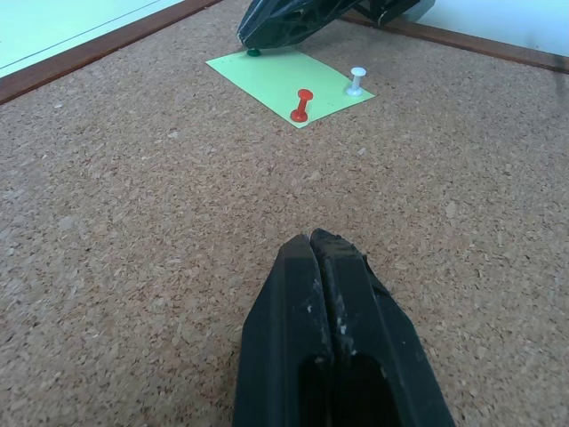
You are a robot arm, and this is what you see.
Question: Find the distance between the point at (108,75) and the camera.
(A) 32.0 cm
(B) 5.1 cm
(C) 17.3 cm
(D) 9.4 cm
Answer: C

Question: From the camera's point of view, is the point at (105,116) or the green pushpin at (252,52) farther away?
(A) the point at (105,116)
(B) the green pushpin at (252,52)
Answer: B

Question: Is the point at (403,147) or the point at (29,61) the nearer one?
(A) the point at (403,147)
(B) the point at (29,61)
Answer: A

Question: Could you estimate how far the point at (169,116) is from the camera?
(A) 7.4 cm
(B) 15.1 cm
(C) 62.2 cm
(D) 30.7 cm
Answer: B

Question: Please estimate how far the green pushpin at (252,52) lies from the point at (169,116).
(A) 14.8 cm
(B) 7.3 cm
Answer: B

Question: Depth to the point at (5,140), please.
(A) 13.6 cm
(B) 27.1 cm
Answer: A

Question: The point at (535,173) — depth?
(A) 13.6 cm
(B) 6.4 cm
Answer: A

